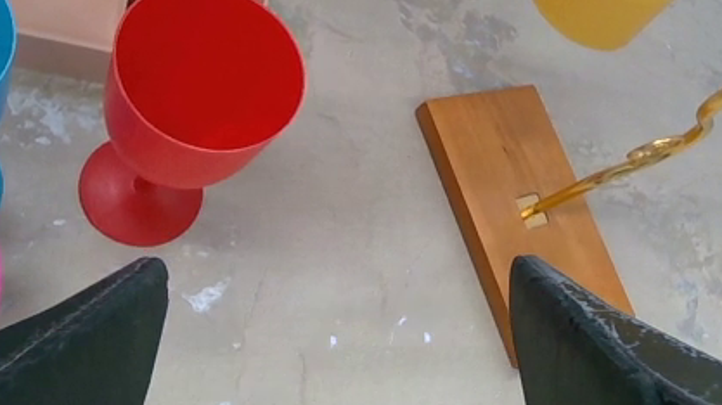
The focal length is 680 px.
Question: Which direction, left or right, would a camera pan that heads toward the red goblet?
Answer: Left.

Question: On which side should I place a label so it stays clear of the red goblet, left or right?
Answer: Right.

